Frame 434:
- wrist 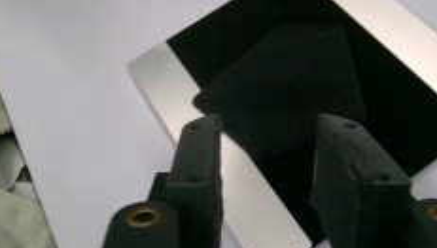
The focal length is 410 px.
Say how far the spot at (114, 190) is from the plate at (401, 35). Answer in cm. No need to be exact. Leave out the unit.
19
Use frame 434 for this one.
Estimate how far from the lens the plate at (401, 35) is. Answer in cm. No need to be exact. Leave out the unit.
24
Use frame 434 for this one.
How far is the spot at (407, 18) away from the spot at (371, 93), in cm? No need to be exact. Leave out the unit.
6
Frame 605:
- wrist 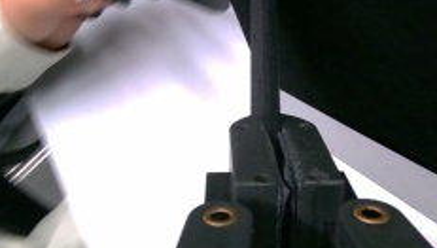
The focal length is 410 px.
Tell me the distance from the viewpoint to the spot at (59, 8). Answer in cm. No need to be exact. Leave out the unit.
27
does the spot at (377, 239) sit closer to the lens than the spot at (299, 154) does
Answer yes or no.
Yes.
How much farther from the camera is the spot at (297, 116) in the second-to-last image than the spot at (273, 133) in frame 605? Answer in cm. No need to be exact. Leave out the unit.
12
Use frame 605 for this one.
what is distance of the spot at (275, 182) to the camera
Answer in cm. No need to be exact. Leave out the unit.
8
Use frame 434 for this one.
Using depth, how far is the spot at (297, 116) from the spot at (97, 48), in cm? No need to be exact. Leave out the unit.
15
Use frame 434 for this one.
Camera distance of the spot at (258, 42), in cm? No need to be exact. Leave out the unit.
26
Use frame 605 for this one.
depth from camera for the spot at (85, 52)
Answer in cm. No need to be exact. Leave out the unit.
38
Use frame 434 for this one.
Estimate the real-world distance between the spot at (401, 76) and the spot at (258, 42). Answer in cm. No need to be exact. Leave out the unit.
9
